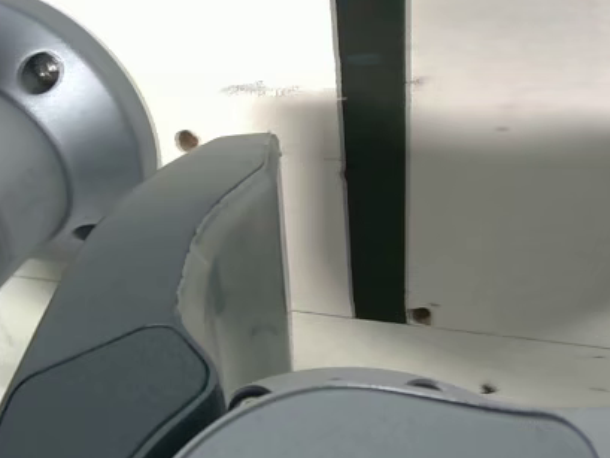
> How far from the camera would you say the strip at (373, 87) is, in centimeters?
16.8 cm
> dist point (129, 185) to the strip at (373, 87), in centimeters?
8.8 cm
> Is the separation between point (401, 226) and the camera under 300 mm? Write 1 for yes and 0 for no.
1
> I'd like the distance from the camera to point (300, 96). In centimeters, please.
17.4 cm
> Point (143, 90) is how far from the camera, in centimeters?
18.4 cm
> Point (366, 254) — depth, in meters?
0.205 m
